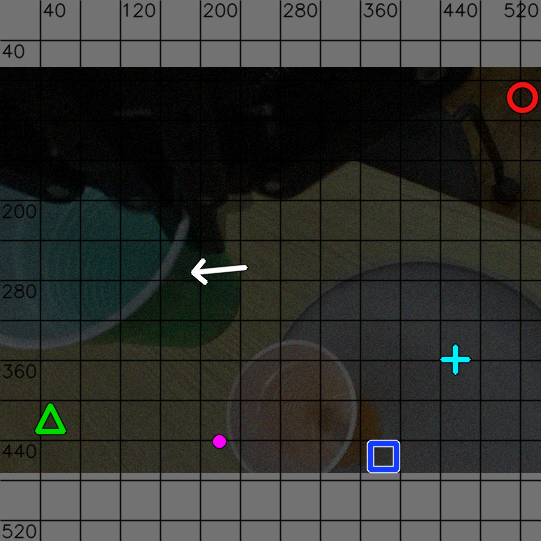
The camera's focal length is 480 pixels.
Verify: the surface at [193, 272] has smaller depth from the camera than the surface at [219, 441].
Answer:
yes
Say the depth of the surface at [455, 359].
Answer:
about 39.2cm
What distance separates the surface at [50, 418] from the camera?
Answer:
about 54.6cm
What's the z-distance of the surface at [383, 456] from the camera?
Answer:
about 38.4cm
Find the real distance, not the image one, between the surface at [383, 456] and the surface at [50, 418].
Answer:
about 37.1cm
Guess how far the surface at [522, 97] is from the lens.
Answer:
about 136.5cm
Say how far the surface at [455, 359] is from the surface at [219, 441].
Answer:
about 22.4cm
